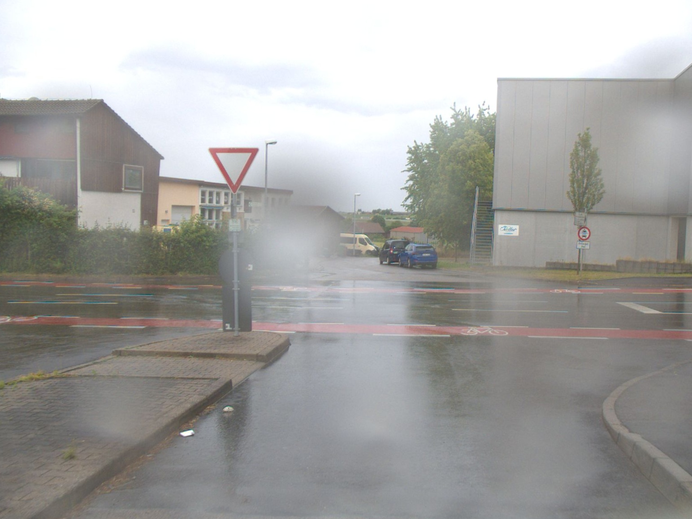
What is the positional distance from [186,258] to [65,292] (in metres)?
5.02

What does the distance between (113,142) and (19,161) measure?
17.3 ft

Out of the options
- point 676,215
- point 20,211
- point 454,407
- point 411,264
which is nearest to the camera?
point 454,407

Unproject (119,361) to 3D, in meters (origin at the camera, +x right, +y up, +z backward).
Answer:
(-3.10, -1.33, -10.11)

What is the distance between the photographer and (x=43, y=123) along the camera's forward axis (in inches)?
1578

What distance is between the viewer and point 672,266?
36300 millimetres

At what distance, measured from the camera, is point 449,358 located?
426 inches

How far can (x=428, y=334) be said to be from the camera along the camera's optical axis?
14346 mm

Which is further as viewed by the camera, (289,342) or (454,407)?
(289,342)

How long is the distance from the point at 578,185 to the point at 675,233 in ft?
33.8

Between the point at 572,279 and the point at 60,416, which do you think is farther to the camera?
the point at 572,279

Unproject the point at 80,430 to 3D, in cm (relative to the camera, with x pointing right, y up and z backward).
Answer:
(-214, -132, -595)

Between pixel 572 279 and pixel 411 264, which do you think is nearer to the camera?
pixel 572 279

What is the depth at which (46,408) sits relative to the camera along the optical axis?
675cm

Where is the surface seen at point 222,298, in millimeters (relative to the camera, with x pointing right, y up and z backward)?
(-5605, -1674, -33288)

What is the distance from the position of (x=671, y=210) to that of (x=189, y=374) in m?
37.9

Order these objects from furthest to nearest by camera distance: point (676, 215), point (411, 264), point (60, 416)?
1. point (411, 264)
2. point (676, 215)
3. point (60, 416)

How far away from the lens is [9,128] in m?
40.8

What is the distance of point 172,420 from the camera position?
6.25 metres

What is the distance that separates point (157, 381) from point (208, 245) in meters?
24.7

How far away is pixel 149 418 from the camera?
6396mm

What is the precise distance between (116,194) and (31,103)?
6.52m

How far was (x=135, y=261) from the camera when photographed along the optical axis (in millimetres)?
30825
